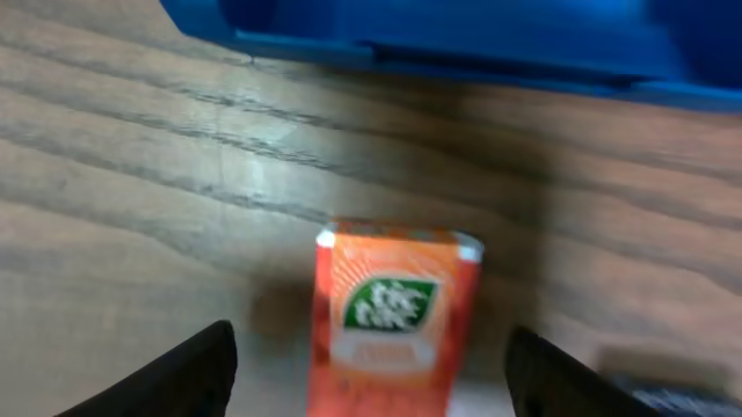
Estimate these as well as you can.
Using the camera on the wrist, should the hand be nudged up or down to point right at the blue three-compartment plastic tray at (465, 34)? Answer in a sentence.
=> In the gripper's camera frame, the direction toward the blue three-compartment plastic tray at (465, 34) is up.
How much reach is still needed along the approach axis to get level with the blue three-compartment plastic tray at (465, 34)? Answer in a sentence.
=> Measured along the approach axis, the fingertips are short of the blue three-compartment plastic tray at (465, 34) by 34 mm.
Should the jaws be shifted right to match up with the blue three-compartment plastic tray at (465, 34)? Yes or no?
=> yes
Exercise: find the lateral displacement from the fingertips to the small orange rectangular candy box at (394, 319). Answer in a sentence.
=> Measured left/right from the fingertips, the small orange rectangular candy box at (394, 319) sits 8 mm right.
